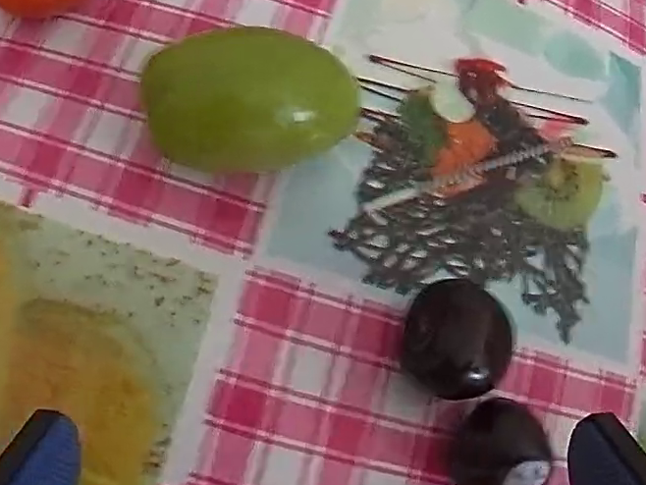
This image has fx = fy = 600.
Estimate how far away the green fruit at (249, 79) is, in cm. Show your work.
Physical size ≈ 3.5 cm
Opposite edges: (248, 27), (251, 171)
Apparent size = sqrt((251 - 248)^2 + (171 - 27)^2) = 144 px
Distance from the camera = focal length * physical size / apparent size = 600 * 3.5 / 144 = 14.6 cm
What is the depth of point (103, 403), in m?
0.14
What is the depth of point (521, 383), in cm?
16.1
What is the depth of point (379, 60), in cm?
18.0
